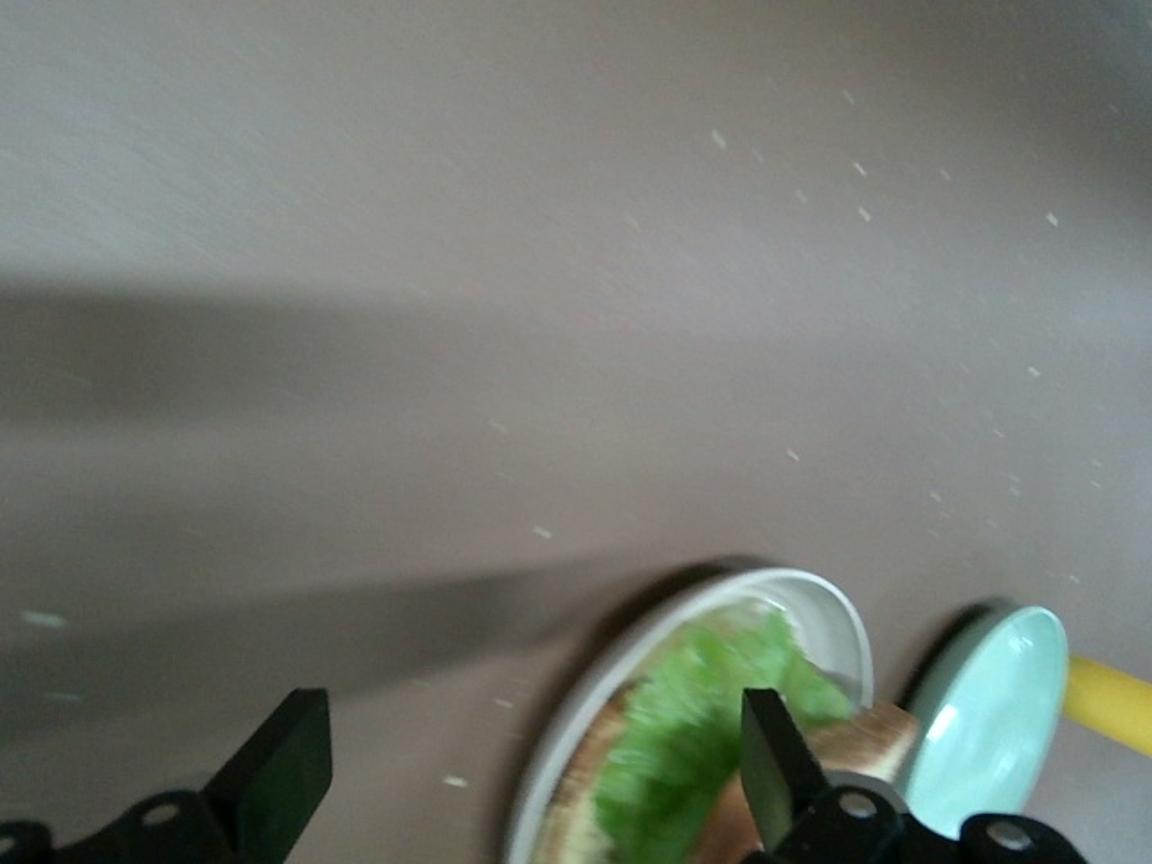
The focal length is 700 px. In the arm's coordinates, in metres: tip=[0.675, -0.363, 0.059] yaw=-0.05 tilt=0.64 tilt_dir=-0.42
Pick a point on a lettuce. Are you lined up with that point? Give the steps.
Lettuce: pixel (711, 711)
Spot straight below the gripper: (426, 590)
Offset right in the picture: about 0.096 m
Offset up in the picture: about -0.071 m
Picture right, in the arm's axes = (cos(yaw), sin(yaw)) = (cos(-0.05), sin(-0.05)) = (0.999, -0.050)
Picture up, in the arm's axes = (-sin(yaw), cos(yaw)) = (0.050, 0.999)
Move = offset right * picture right + offset up * picture up = 0.096 * (0.999, -0.050) + (-0.071) * (0.050, 0.999) = (0.092, -0.076) m
New position = tip + move = (0.675, -0.363) + (0.092, -0.076) = (0.767, -0.439) m
Length of the move = sqrt(0.092^2 + (-0.076)^2) = 0.119 m
Lined up (within 0.02 m)? 0.119 >= 0.02, so no
